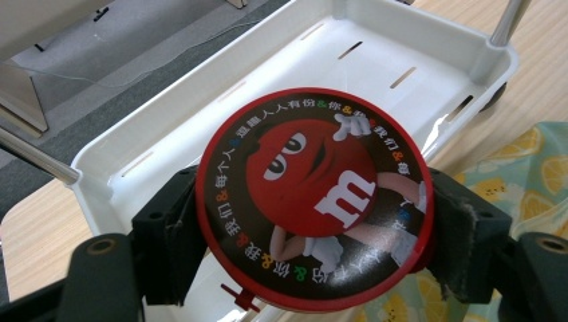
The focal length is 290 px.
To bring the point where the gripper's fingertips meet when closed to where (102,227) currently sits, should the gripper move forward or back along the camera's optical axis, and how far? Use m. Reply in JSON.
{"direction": "forward", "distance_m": 0.100}

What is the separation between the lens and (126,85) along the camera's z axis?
1.521 m

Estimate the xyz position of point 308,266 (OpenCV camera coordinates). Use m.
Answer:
(0.006, 0.026, 0.071)

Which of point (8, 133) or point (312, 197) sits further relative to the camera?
point (8, 133)

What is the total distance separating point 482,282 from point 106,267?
8.5 cm

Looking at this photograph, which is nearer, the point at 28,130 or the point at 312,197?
the point at 312,197

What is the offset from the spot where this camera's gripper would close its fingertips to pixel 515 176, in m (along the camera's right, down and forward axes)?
(0.146, 0.003, 0.080)

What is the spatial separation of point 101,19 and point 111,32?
0.238 m

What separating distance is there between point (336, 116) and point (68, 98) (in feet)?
6.290

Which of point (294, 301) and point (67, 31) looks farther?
point (67, 31)

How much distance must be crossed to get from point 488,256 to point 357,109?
52 millimetres

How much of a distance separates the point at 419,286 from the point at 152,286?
7.65 inches

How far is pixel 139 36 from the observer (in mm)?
1733

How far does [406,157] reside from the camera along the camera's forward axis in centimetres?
8.4

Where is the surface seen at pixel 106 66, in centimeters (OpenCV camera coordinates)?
(-101.3, -54.1, 164.8)

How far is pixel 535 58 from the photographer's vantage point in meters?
0.295

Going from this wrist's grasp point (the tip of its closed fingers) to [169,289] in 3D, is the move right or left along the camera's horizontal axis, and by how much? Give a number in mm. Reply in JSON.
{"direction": "left", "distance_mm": 37}

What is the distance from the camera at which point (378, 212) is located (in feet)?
0.252

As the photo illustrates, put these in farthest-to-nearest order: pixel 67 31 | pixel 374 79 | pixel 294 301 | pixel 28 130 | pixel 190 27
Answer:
pixel 67 31
pixel 190 27
pixel 28 130
pixel 374 79
pixel 294 301

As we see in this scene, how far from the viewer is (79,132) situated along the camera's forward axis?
1.412m

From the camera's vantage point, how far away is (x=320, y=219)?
0.250 feet

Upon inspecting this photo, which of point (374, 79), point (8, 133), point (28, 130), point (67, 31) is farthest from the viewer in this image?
point (67, 31)

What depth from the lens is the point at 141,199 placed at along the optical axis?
0.259 meters

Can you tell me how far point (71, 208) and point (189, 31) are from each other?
158.8 cm

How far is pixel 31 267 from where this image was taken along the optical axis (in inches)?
11.42

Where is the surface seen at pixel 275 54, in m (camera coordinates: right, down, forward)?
(-0.010, -0.117, 0.318)

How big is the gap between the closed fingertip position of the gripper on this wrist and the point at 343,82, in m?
0.191
